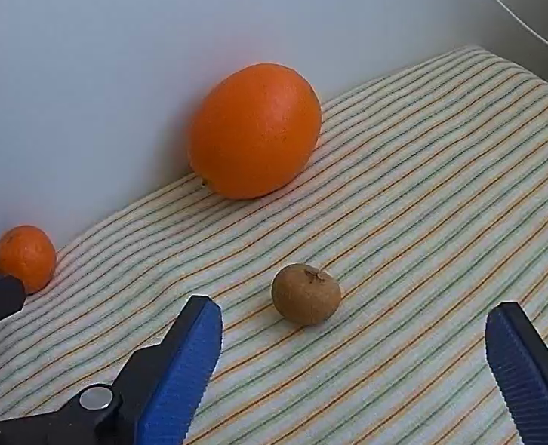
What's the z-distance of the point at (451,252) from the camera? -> About 19.3 cm.
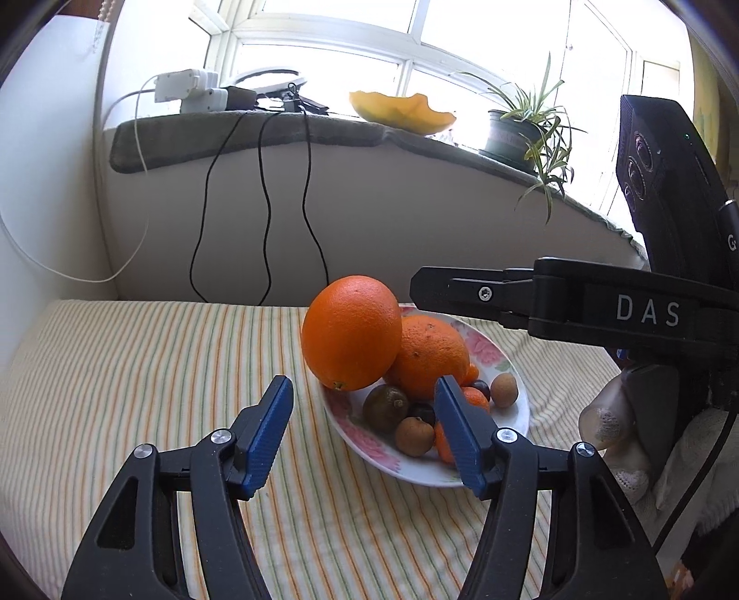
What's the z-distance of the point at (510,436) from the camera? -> About 7.1 cm.
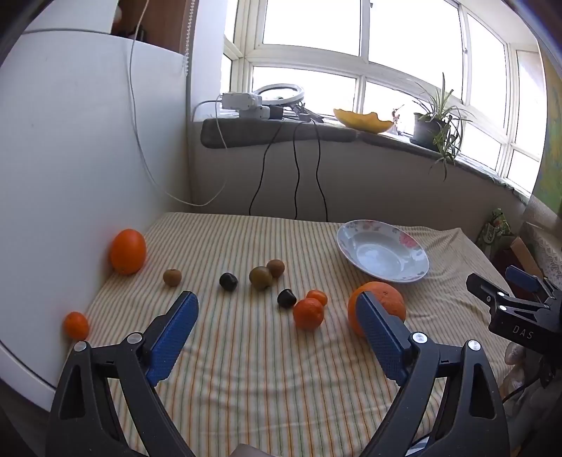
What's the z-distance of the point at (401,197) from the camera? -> About 59.1 cm.
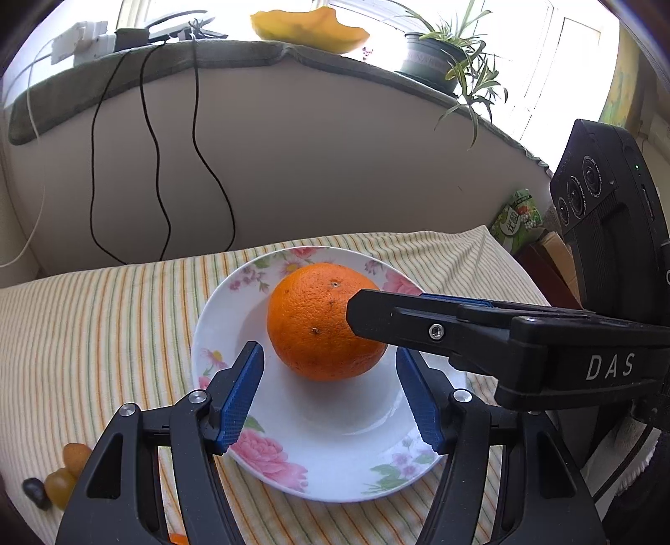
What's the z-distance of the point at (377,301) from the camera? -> About 9.6 cm.
